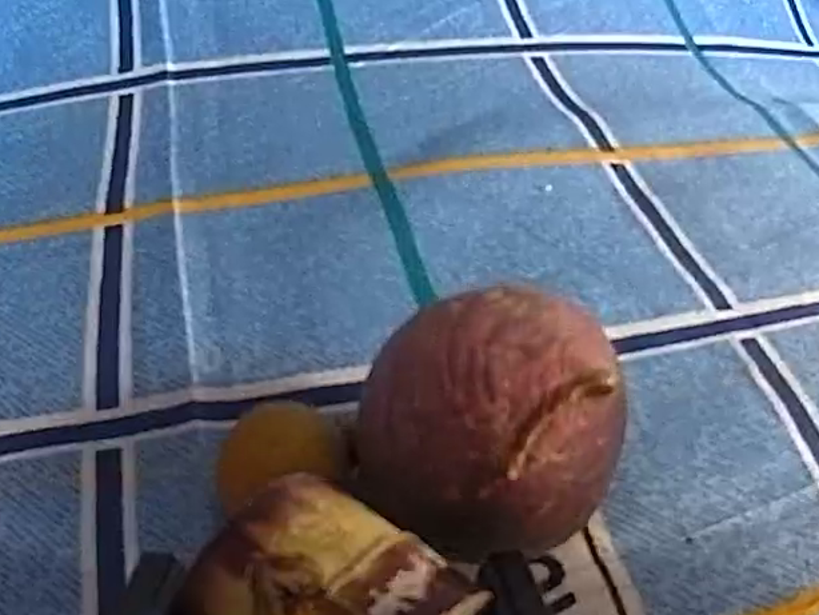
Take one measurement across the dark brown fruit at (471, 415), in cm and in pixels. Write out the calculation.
True size ≈ 4.2 cm
Opposite edges: (367, 381), (615, 463)
Apparent size = √((615 − 367)² + (463 − 381)²) = 261 px
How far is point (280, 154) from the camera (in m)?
0.248
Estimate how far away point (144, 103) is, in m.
0.269
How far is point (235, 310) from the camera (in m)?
0.196
